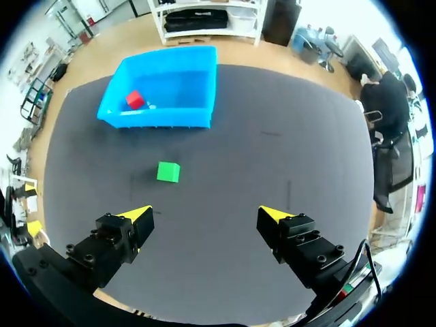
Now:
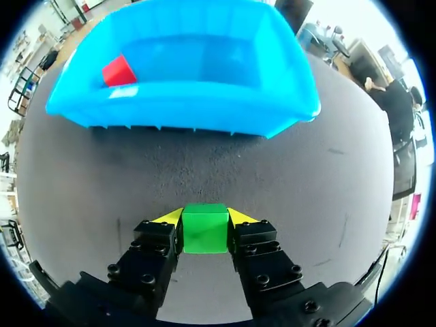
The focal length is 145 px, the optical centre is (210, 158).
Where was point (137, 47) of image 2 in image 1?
[143, 80]
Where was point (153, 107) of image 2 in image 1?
[152, 117]
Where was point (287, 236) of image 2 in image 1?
[227, 186]
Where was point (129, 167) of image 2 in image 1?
[141, 147]
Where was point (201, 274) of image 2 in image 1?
[175, 207]
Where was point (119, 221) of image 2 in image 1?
[133, 176]
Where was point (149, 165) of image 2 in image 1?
[152, 145]
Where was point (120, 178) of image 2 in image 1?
[136, 153]
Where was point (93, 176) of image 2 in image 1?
[121, 154]
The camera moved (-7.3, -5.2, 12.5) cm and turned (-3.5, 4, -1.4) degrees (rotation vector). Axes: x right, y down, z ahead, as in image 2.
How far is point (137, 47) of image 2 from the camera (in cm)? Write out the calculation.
Match in image 1: (143, 80)
Lens distortion: too large to triangulate
Estimated depth ~ 14.4 cm
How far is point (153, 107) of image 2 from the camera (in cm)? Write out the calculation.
Match in image 1: (152, 117)
Lens distortion: too large to triangulate
Estimated depth ~ 8.6 cm
